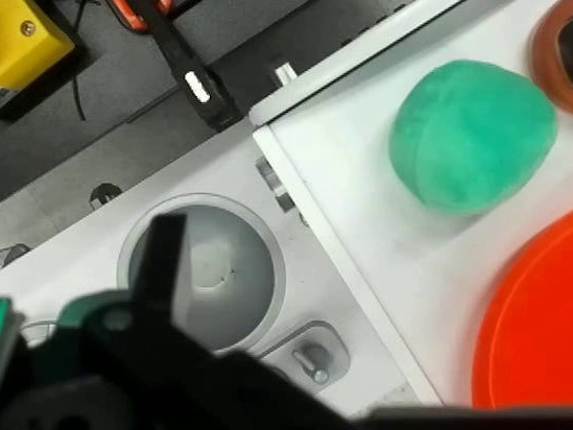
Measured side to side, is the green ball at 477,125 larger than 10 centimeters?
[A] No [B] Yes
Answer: A
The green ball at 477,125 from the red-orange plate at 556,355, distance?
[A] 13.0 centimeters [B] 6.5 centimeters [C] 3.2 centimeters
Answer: A
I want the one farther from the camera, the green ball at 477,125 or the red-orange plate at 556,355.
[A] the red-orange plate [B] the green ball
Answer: A
